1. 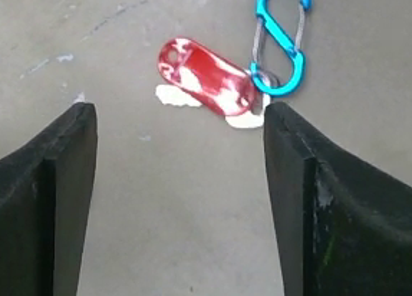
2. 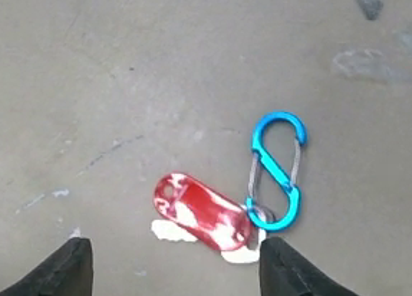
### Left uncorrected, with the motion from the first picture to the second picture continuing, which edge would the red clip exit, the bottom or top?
bottom

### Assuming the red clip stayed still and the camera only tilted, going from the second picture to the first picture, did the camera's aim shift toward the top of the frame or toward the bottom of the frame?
toward the bottom of the frame

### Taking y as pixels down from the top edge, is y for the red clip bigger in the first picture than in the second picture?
no

